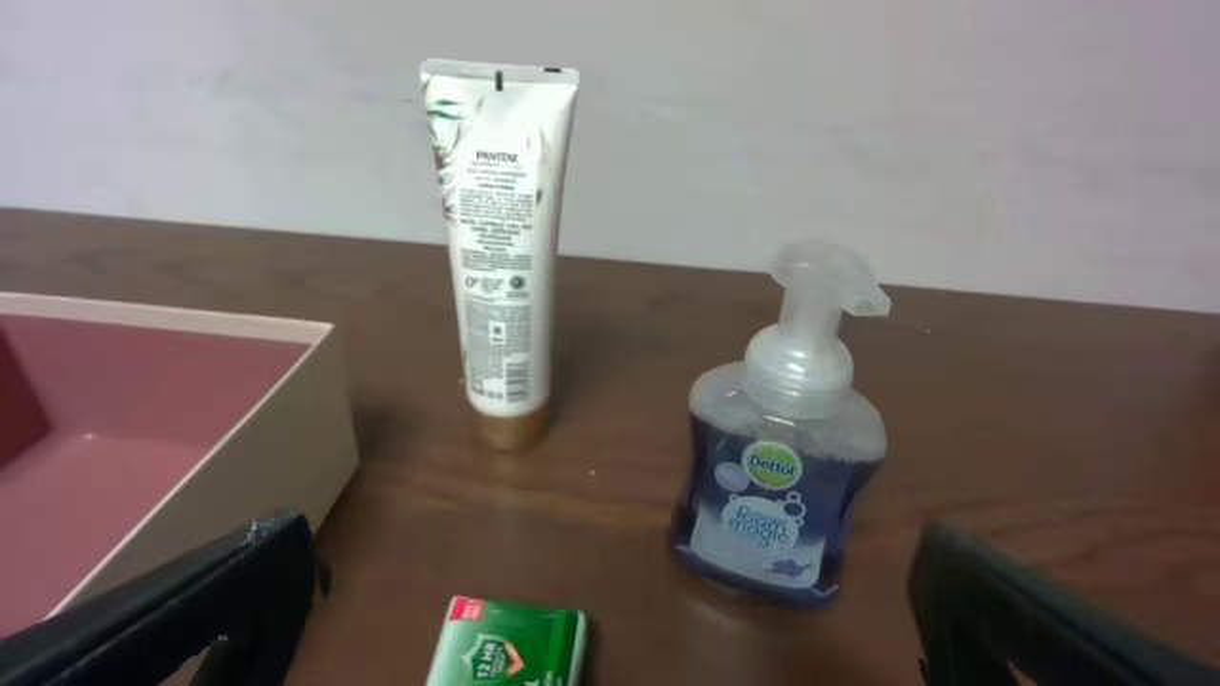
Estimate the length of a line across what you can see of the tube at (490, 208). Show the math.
Physical size ≈ 18.8 cm
Endpoints: (476, 412), (500, 64)
Size in the image = sqrt((500 - 476)^2 + (412 - 64)^2) = 349 px
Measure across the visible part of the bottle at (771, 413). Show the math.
Physical size ≈ 7.8 cm
Endpoints: (693, 392), (884, 444)
Size in the image = sqrt((884 - 693)^2 + (444 - 392)^2) = 198 px
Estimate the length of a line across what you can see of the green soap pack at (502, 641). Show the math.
Physical size ≈ 5.6 cm
Endpoints: (439, 641), (584, 641)
Size in the image = 584 - 439 = 145 px
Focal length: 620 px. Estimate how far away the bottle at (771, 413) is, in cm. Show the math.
Depth = focal length * physical size / size in the image = 620 * 7.8 / 198 = 24.4 cm
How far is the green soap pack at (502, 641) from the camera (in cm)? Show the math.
Depth = focal length * physical size / size in the image = 620 * 5.6 / 145 = 23.9 cm
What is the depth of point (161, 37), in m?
0.558
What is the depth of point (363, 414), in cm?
39.3
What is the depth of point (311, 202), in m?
0.625
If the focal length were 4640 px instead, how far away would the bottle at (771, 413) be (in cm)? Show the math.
Depth = focal length * physical size / size in the image = 4640 * 7.8 / 198 = 182.8 cm
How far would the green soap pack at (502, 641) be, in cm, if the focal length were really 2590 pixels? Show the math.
Depth = focal length * physical size / size in the image = 2590 * 5.6 / 145 = 100.0 cm
